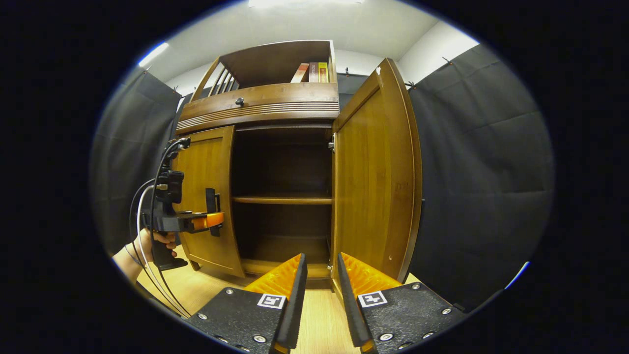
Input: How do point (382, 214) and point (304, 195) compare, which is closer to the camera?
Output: point (382, 214)
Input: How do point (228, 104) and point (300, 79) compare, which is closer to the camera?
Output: point (228, 104)
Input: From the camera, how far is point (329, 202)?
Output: 413 millimeters
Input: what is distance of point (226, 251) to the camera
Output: 386 millimeters
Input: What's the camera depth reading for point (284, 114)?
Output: 365 millimeters
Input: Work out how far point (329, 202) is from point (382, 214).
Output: 257 millimeters
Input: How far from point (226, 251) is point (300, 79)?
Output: 777 millimeters
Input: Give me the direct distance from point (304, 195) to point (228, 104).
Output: 404 millimeters
